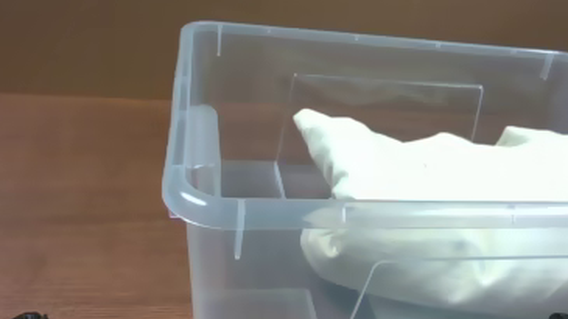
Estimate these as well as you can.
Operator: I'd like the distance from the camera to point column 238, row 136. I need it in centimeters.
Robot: Approx. 49.0 cm
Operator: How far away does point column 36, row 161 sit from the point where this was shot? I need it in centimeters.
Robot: Approx. 46.3 cm
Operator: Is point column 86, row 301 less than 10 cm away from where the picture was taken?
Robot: No
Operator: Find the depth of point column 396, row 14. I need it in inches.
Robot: Approx. 23.4 in
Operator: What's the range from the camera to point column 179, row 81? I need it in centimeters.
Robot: Approx. 30.0 cm
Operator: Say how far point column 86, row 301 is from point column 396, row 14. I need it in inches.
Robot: Approx. 18.0 in
